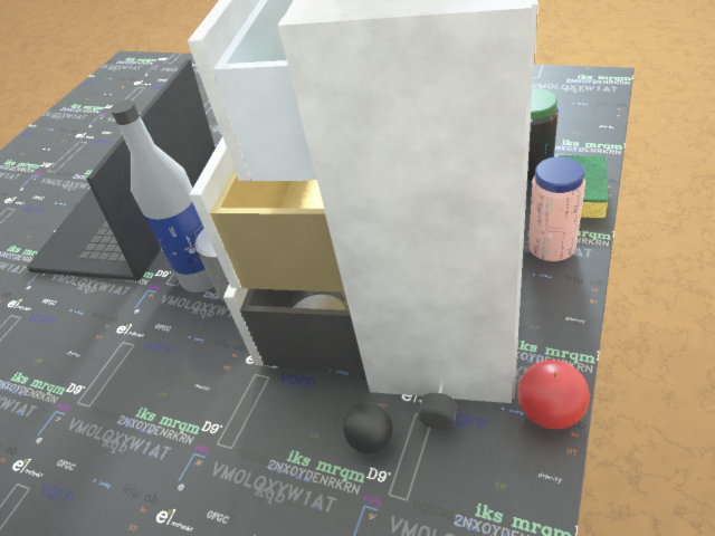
Work out how far the ball near column 368, row 427 is from the camera's viewpoint. I need it in m.
~0.665 m.
From this vantage point, how far off is the jar near column 555, row 208, in m?
~0.787 m.
Which has the larger distance to the camera, the point at column 30, row 306 or the plug near column 438, row 410?
The point at column 30, row 306.
